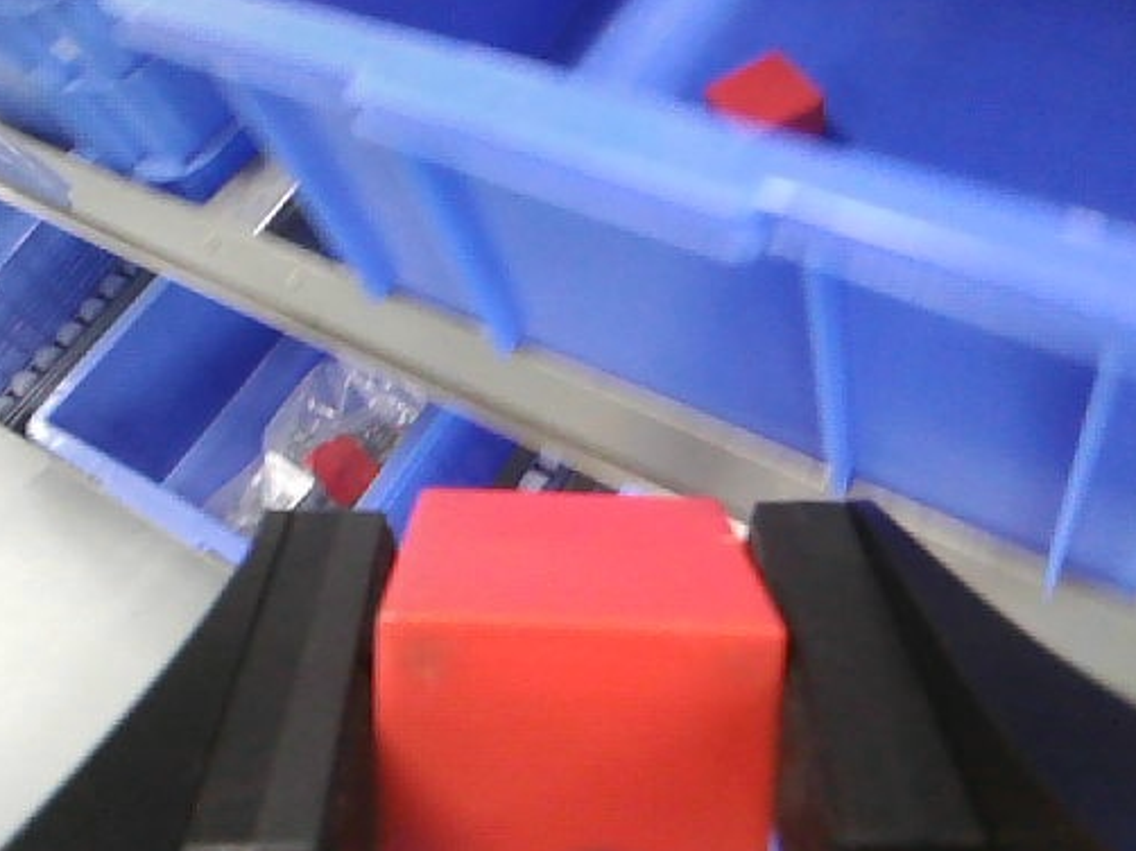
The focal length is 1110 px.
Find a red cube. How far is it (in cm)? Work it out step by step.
Location: (582, 648)
Opposite edges: (376, 674), (781, 674)
Size in pixels = 781 - 376 = 405 px
Physical size ≈ 3.4 cm
Depth = focal length × physical size / size in pixels = 1110 × 3.4 / 405 = 9.3 cm
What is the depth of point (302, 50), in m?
0.33
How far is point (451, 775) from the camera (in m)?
0.10
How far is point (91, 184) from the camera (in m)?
0.64
